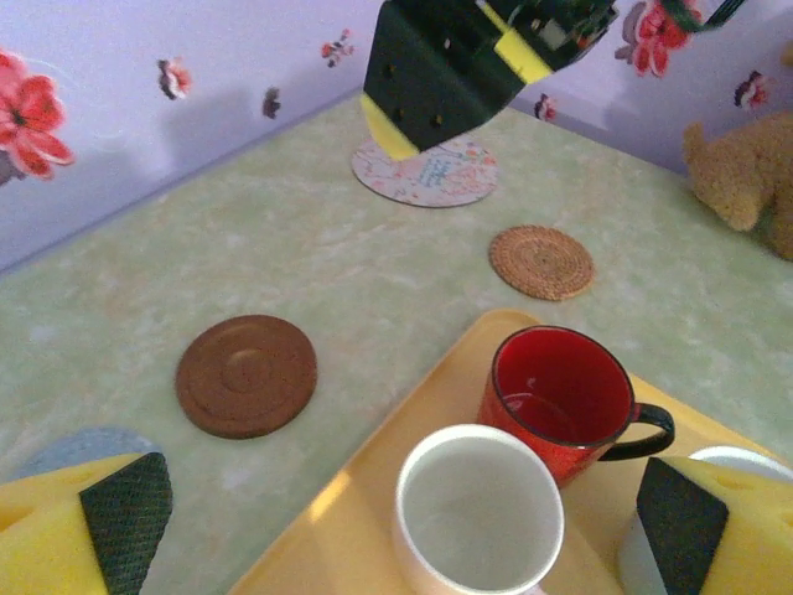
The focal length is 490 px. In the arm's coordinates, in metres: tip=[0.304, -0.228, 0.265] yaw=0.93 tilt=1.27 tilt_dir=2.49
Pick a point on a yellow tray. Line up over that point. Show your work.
Yellow tray: at (335, 550)
Where the gripper would land: below the picture
Error right in the picture ≈ -0.031 m
Error up in the picture ≈ 0.049 m
Picture right, in the arm's axes = (cos(yaw), sin(yaw)) = (cos(0.93), sin(0.93)) = (0.598, 0.802)
Picture up, in the arm's axes = (-sin(yaw), cos(yaw)) = (-0.802, 0.598)
Move = error right · picture right + error up · picture up = -0.031 · (0.598, 0.802) + 0.049 · (-0.802, 0.598) = (-0.058, 0.004) m
New position = tip + move = (0.304, -0.228) + (-0.058, 0.004) = (0.246, -0.224) m
Length of the move = √((-0.058)² + 0.004²) = 0.058 m
Lined up before the move (within 0.02 m)? 0.058 ≥ 0.02, so no
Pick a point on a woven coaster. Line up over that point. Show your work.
Woven coaster: at (540, 260)
Where the gripper would land: below the picture
Error right in the picture ≈ 0.151 m
Error up in the picture ≈ 0.330 m
Picture right, in the arm's axes = (cos(yaw), sin(yaw)) = (cos(0.93), sin(0.93)) = (0.598, 0.802)
Picture up, in the arm's axes = (-sin(yaw), cos(yaw)) = (-0.802, 0.598)
Move = error right · picture right + error up · picture up = 0.151 · (0.598, 0.802) + 0.330 · (-0.802, 0.598) = (-0.174, 0.318) m
New position = tip + move = (0.304, -0.228) + (-0.174, 0.318) = (0.130, 0.090) m
Length of the move = √((-0.174)² + 0.318²) = 0.362 m
Lined up before the move (within 0.02 m)? 0.362 ≥ 0.02, so no
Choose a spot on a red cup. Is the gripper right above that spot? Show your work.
Red cup: at (558, 391)
Where the gripper would land: below the picture
Error right in the picture ≈ 0.127 m
Error up in the picture ≈ 0.158 m
Picture right, in the arm's axes = (cos(yaw), sin(yaw)) = (cos(0.93), sin(0.93)) = (0.598, 0.802)
Picture up, in the arm's axes = (-sin(yaw), cos(yaw)) = (-0.802, 0.598)
Move = error right · picture right + error up · picture up = 0.127 · (0.598, 0.802) + 0.158 · (-0.802, 0.598) = (-0.051, 0.196) m
New position = tip + move = (0.304, -0.228) + (-0.051, 0.196) = (0.253, -0.032) m
Length of the move = √((-0.051)² + 0.196²) = 0.203 m
Lined up (within 0.02 m)? 0.203 ≥ 0.02, so no
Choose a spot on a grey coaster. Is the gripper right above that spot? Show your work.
Grey coaster: at (92, 443)
Where the gripper would land: below the picture
Error right in the picture ≈ -0.208 m
Error up in the picture ≈ 0.110 m
Picture right, in the arm's axes = (cos(yaw), sin(yaw)) = (cos(0.93), sin(0.93)) = (0.598, 0.802)
Picture up, in the arm's axes = (-sin(yaw), cos(yaw)) = (-0.802, 0.598)
Move = error right · picture right + error up · picture up = -0.208 · (0.598, 0.802) + 0.110 · (-0.802, 0.598) = (-0.213, -0.101) m
New position = tip + move = (0.304, -0.228) + (-0.213, -0.101) = (0.091, -0.329) m
Length of the move = √((-0.213)² + (-0.101)²) = 0.236 m
Lined up (within 0.02 m)? 0.236 ≥ 0.02, so no
